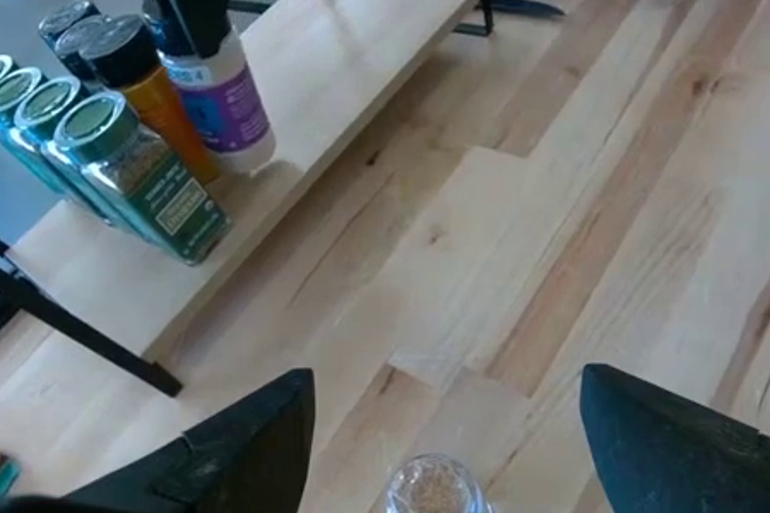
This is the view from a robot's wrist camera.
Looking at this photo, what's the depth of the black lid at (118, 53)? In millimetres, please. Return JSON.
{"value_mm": 330}

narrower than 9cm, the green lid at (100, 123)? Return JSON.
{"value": true}

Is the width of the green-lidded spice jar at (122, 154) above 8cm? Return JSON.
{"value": false}

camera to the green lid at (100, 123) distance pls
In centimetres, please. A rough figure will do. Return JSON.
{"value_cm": 29}

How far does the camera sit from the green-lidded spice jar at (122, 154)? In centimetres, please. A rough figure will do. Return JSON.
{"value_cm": 30}

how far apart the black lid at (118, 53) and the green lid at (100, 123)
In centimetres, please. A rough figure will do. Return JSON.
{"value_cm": 7}

